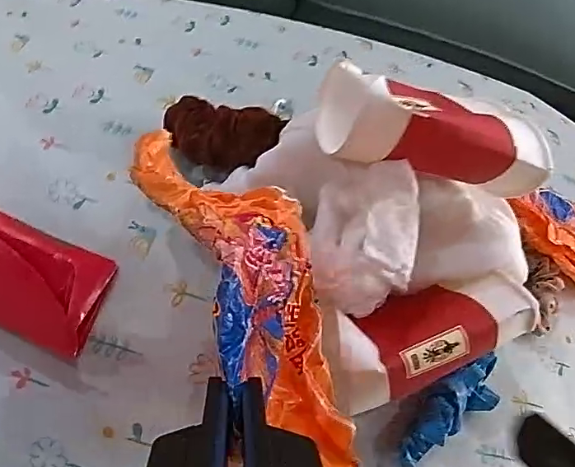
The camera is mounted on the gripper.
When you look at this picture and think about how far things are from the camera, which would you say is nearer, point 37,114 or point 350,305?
point 350,305
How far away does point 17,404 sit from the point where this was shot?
179 millimetres
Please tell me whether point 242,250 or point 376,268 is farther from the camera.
point 376,268
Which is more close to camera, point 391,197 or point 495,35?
point 391,197
